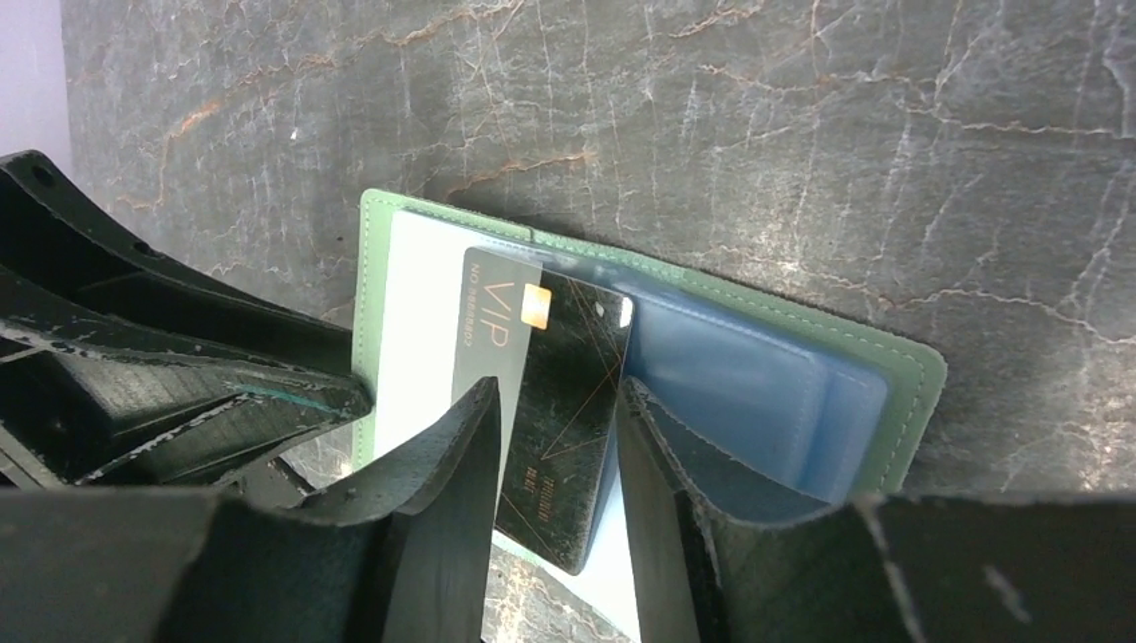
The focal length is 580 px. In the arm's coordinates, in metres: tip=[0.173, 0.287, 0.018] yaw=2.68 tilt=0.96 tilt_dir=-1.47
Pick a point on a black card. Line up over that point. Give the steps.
Black card: at (574, 315)
Going straight down, the gripper lands at: (568, 385)
Error right in the image ~ 0.002 m
Error up in the image ~ 0.019 m
Image right, in the arm's axes = (cos(yaw), sin(yaw)) = (cos(2.68), sin(2.68)) = (-0.895, 0.445)
Image up, in the arm's axes = (-sin(yaw), cos(yaw)) = (-0.445, -0.895)
Move = error right * image right + error up * image up = 0.002 * (-0.895, 0.445) + 0.019 * (-0.445, -0.895) = (-0.010, -0.016) m
New position = tip + move = (0.173, 0.287) + (-0.010, -0.016) = (0.163, 0.271) m
Distance to move = sqrt((-0.010)**2 + (-0.016)**2) = 0.019 m
Already lined up (within 0.02 m)? 0.019 < 0.02, so yes
